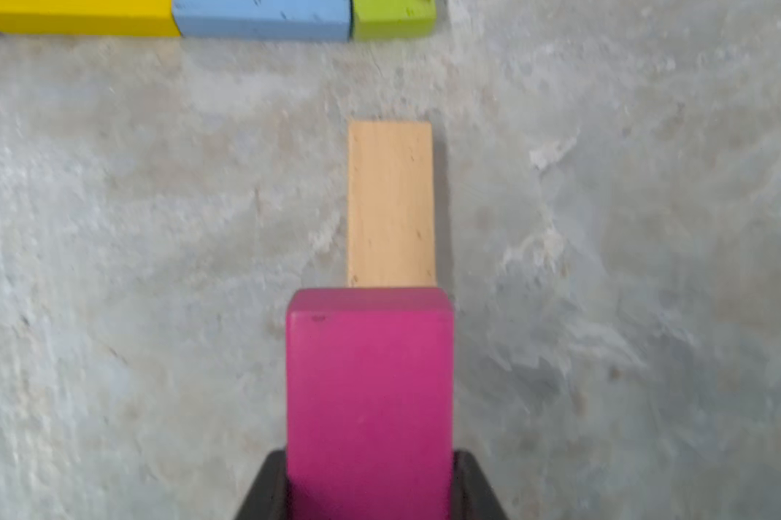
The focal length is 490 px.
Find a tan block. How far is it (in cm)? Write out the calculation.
Position in the image: (390, 202)
Endpoints: (347, 203), (435, 203)
Apparent size = 435 − 347 = 88 px
Actual size ≈ 3.0 cm
Distance from the camera = focal length × actual size / apparent size = 490 × 3.0 / 88 = 16.7 cm
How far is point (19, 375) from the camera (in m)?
0.157
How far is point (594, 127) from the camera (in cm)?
20.1
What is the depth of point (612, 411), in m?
0.185
